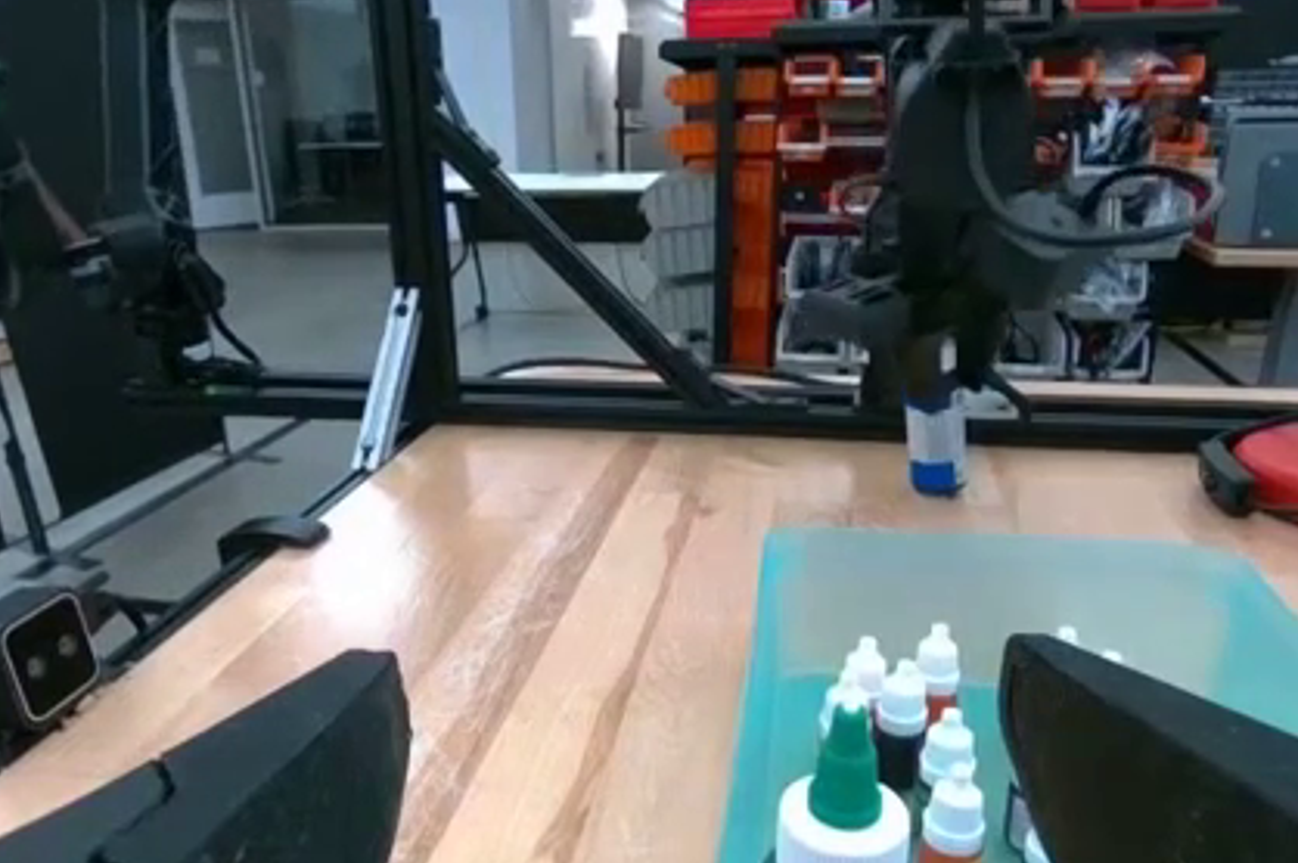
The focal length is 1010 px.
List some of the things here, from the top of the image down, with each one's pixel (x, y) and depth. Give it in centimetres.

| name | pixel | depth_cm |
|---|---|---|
| orange storage bin | [818, 72] | 211.3 |
| orange storage bin | [1184, 79] | 183.4 |
| small white bottle | [936, 656] | 37.1 |
| small white bottle | [864, 665] | 36.5 |
| small white bottle | [948, 743] | 32.1 |

